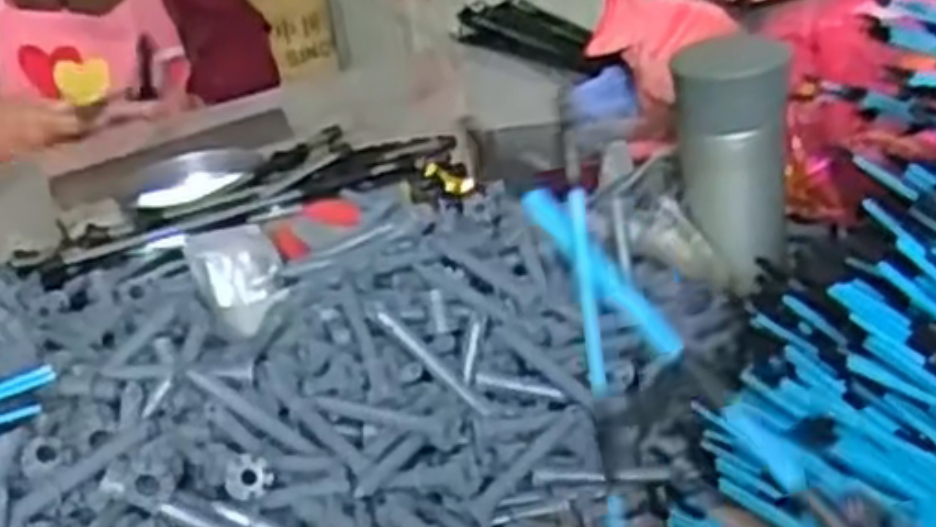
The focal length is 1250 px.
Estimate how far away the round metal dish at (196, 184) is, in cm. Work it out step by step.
Opposite edges: (131, 198), (260, 156)
True size ~ 12.5 cm
Size in the image = sqrt((260 - 131)**2 + (198 - 156)**2) = 136 px
Distance = focal length * true size / size in the image = 1250 * 12.5 / 136 = 114.9 cm
